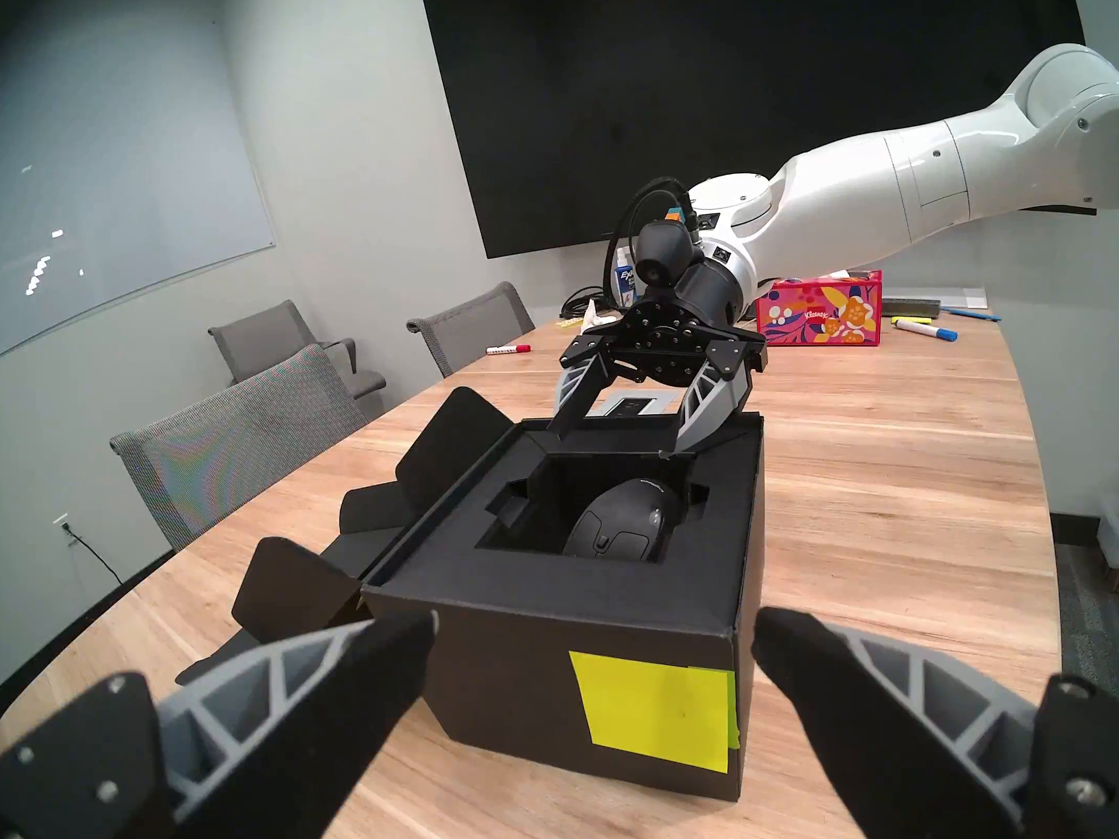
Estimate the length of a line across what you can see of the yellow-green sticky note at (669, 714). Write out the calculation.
True size ≈ 7.9 cm
Edges: (583, 704), (735, 723)
Size in pixels = sqrt((735 - 583)^2 + (723 - 704)^2) = 153 px
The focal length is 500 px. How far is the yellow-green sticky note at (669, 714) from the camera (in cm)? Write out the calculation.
Depth = focal length * true size / size in pixels = 500 * 7.9 / 153 = 25.8 cm
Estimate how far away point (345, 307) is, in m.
2.291
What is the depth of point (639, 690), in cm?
24.3
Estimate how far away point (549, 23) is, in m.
1.144
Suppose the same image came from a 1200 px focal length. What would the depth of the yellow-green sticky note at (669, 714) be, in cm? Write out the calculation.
Depth = focal length * true size / size in pixels = 1200 * 7.9 / 153 = 62.0 cm
